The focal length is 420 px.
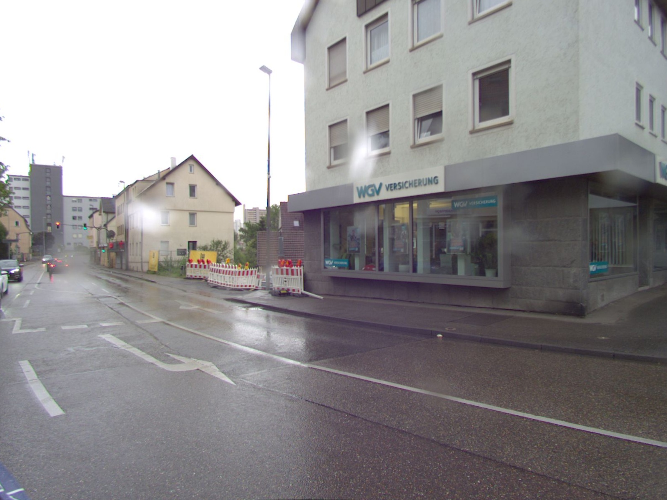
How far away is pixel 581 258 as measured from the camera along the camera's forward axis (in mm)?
9052

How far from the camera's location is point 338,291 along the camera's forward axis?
14738 mm

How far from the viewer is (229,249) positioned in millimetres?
44618

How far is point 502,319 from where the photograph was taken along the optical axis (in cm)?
994

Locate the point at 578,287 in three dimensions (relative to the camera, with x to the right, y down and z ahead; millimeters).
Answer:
(5175, 780, 9133)

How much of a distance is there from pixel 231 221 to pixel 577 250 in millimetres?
39401

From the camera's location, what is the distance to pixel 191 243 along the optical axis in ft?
139

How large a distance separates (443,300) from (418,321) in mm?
2294

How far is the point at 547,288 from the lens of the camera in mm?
9574

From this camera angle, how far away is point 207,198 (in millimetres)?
43290

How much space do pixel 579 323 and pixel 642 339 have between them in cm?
143

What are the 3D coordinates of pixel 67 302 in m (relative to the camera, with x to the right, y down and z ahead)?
(-9.99, 1.91, 15.08)

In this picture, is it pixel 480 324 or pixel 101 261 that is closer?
pixel 480 324

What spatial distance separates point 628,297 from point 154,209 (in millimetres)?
38922

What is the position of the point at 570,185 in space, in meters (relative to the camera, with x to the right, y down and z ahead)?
(5.04, -1.35, 9.15)

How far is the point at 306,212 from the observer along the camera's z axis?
16039 millimetres

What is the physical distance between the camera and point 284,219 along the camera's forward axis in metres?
54.4

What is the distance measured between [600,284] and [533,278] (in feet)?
4.45

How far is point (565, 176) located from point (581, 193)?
47 cm

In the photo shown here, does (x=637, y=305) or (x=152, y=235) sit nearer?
(x=637, y=305)

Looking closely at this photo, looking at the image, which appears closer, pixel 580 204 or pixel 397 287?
pixel 580 204

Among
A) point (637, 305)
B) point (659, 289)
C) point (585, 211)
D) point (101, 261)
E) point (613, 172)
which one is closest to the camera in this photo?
point (613, 172)

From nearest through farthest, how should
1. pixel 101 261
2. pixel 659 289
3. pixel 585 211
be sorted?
pixel 585 211, pixel 659 289, pixel 101 261
